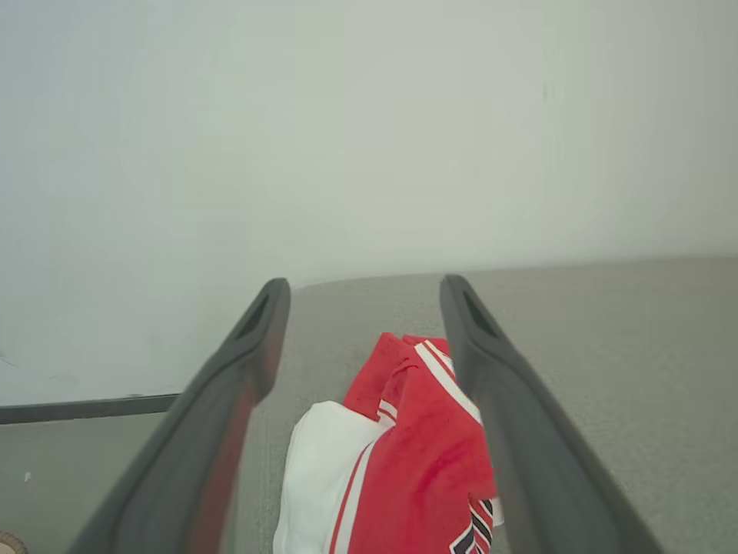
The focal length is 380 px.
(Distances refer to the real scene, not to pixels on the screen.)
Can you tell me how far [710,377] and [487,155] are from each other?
33.2 cm

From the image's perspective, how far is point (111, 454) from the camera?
0.61 m

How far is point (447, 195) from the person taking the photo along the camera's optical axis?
52.9 centimetres

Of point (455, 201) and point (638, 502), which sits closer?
point (638, 502)

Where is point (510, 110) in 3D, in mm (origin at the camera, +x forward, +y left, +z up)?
(474, -176, 207)

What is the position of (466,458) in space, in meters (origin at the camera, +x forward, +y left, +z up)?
(0.212, -0.054, -0.100)

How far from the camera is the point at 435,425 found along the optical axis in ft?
0.73

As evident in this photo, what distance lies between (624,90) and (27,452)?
3.489 feet

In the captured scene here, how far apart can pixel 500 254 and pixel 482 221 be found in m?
0.07

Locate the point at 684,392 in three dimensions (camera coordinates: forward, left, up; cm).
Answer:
(33.5, -27.3, -9.9)

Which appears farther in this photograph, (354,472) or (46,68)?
(46,68)

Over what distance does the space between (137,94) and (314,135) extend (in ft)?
0.66

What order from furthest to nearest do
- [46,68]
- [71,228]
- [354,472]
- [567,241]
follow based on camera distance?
1. [567,241]
2. [71,228]
3. [46,68]
4. [354,472]

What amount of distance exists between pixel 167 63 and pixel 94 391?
0.58 m

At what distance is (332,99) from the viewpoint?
17.02 inches

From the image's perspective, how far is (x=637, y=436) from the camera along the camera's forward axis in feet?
0.98

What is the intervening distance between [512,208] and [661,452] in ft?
1.17

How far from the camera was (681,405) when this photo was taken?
1.065 feet

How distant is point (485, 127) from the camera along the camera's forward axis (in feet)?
1.58

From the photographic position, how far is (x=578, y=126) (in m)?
0.50

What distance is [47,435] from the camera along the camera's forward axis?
2.056 ft

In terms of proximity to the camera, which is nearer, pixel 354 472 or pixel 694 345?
pixel 354 472

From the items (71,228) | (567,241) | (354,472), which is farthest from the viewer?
(567,241)
